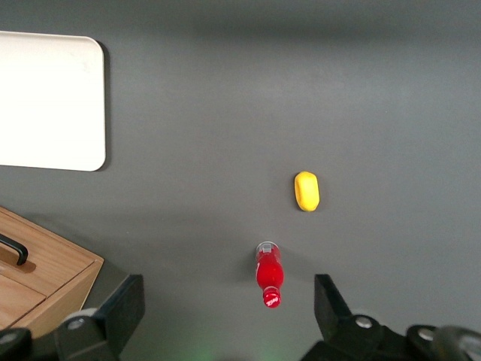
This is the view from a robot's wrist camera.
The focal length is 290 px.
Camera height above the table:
60.8 cm
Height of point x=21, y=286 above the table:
17.1 cm
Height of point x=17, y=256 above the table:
12.2 cm
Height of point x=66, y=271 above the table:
9.4 cm
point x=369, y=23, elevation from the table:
0.0 cm
